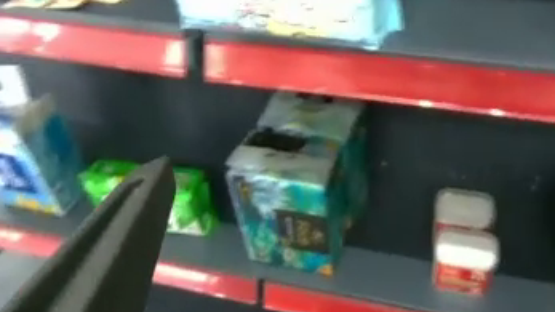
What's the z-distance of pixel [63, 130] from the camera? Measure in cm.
88.2 centimeters.
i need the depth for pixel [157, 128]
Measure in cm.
101.9 centimeters.
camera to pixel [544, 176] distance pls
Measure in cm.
79.6 centimeters.
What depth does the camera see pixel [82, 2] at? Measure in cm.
59.8 centimeters.
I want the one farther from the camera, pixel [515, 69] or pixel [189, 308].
Pixel [189, 308].
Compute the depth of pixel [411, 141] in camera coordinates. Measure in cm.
84.5 centimeters.
